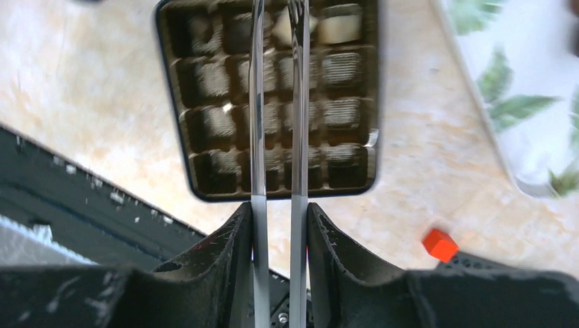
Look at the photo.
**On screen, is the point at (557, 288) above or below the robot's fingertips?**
The point at (557, 288) appears below the robot's fingertips in the shot.

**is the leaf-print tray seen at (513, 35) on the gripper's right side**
Yes.

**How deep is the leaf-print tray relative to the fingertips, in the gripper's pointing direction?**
Estimated 18.9 centimeters.

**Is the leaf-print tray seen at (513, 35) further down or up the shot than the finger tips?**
The leaf-print tray seen at (513, 35) is further up in the shot.

